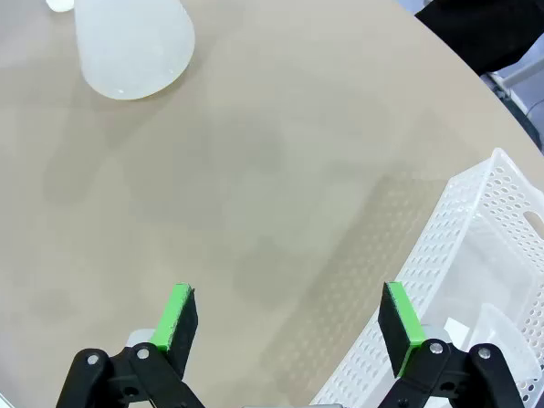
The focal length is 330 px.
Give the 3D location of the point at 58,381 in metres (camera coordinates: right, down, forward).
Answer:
(-0.186, 0.154, 0.214)

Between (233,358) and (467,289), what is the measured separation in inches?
9.17

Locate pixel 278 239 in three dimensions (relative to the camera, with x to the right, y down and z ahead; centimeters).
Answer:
(0.5, 2.8, 26.0)

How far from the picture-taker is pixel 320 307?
25.9 centimetres

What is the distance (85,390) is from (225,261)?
181mm

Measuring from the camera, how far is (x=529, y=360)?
0.245m

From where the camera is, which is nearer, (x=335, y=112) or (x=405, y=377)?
(x=405, y=377)

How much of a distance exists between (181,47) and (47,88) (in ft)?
0.451

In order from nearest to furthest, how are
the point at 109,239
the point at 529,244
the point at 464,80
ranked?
1. the point at 109,239
2. the point at 529,244
3. the point at 464,80

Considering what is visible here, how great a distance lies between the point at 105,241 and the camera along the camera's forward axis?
23.8cm

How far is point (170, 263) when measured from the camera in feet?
0.803

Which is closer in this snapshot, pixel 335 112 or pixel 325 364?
pixel 325 364

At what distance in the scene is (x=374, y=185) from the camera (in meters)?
0.279

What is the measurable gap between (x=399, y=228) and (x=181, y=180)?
0.190 m

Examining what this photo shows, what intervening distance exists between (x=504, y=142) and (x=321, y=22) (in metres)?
0.248

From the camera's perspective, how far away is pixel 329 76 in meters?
0.285

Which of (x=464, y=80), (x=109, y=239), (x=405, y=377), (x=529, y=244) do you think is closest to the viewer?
(x=405, y=377)

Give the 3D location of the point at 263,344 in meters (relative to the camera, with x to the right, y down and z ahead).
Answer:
(-0.007, 0.112, 0.248)

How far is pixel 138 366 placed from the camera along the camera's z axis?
0.276ft

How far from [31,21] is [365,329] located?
1.489 feet

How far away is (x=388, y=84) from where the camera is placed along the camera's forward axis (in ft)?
0.967

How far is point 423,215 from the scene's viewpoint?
0.283 m

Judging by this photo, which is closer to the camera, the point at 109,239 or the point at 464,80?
the point at 109,239
